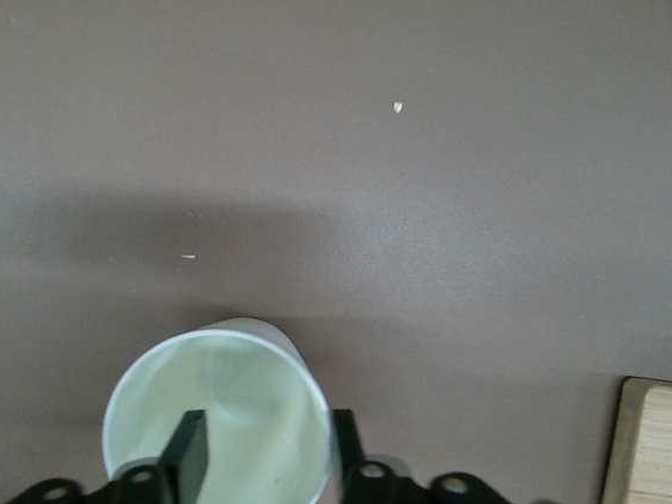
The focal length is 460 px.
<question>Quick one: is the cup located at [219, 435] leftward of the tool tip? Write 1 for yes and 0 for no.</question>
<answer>1</answer>
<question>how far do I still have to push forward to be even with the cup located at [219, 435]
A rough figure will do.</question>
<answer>4 cm</answer>
